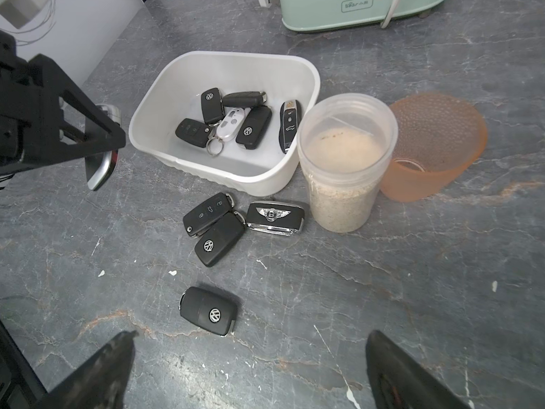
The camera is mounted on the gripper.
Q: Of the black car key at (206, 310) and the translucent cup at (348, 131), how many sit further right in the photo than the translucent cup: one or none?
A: none
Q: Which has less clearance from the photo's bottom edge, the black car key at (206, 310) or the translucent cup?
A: the black car key
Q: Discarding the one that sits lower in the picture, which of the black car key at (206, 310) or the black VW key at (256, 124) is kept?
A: the black VW key
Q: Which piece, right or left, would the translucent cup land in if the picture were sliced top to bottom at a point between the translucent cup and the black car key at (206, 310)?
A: right
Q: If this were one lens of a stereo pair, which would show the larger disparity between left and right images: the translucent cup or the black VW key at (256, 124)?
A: the translucent cup
